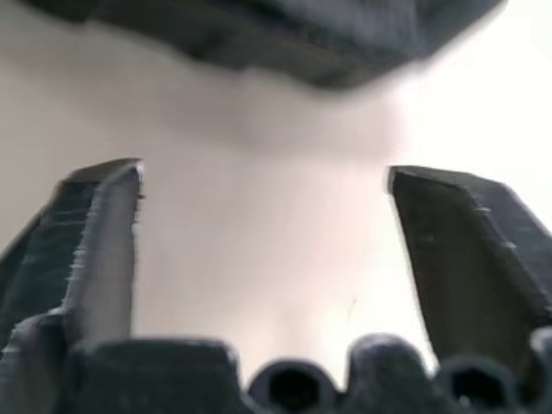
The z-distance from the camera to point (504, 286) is 2.8 inches.
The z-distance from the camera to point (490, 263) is 3.0 inches.
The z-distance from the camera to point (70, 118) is 5.2 inches.
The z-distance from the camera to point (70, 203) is 3.7 inches.
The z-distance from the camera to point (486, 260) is 2.9 inches.
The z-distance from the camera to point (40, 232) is 3.4 inches.
